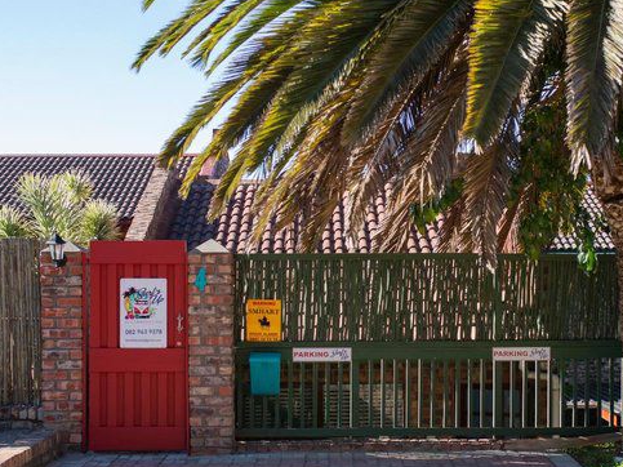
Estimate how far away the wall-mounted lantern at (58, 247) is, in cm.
967.2
